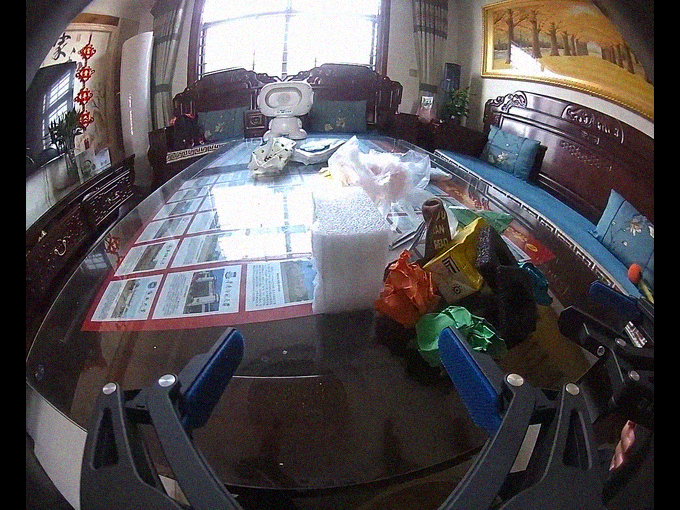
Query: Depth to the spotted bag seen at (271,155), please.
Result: 524 mm
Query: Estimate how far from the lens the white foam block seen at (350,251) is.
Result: 165 mm
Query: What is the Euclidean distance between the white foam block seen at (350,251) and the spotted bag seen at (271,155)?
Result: 469 mm
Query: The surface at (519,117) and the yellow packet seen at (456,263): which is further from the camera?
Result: the surface at (519,117)
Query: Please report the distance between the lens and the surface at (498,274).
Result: 181 mm
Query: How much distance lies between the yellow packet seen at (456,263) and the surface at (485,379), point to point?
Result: 146 mm
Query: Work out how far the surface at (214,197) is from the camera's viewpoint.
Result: 421 mm
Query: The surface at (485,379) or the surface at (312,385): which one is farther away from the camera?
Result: the surface at (312,385)
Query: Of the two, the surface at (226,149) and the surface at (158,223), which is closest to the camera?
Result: the surface at (158,223)
